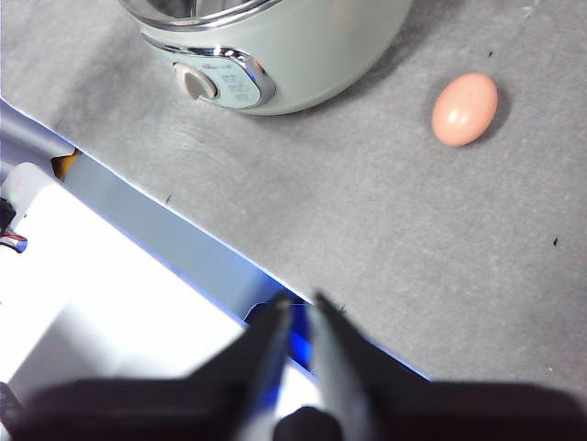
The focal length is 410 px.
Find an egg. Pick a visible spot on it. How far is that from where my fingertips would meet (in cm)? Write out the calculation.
Where the fingertips would meet: at (300, 299), depth ≈ 13.4 cm
Egg: at (466, 108), depth ≈ 30.6 cm
Ahead = object depth - fingertip depth = 30.6 - 13.4 = 17.2 cm
Right of the fingertips ≈ 12.2 cm
Down from the fingertips ≈ -10.7 cm
Straight-line distance = sqrt(ahead^2 + right^2 + down^2) = sqrt(17.2^2 + 12.2^2 + (-10.7)^2) = 23.6 cm
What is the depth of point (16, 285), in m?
0.455
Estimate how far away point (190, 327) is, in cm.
36.3
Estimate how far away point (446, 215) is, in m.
0.323
